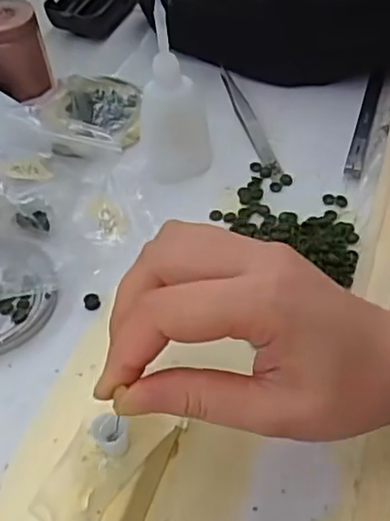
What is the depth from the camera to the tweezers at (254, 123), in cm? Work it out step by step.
Edges: (224, 69), (277, 177)
Real size parallel to the image plane ~ 8.7 cm
Apparent size = sqrt((277 - 224)**2 + (177 - 69)**2) = 120 px
Focal length ~ 630 px
Depth = focal length * real size / apparent size = 630 * 8.7 / 120 = 45.7 cm
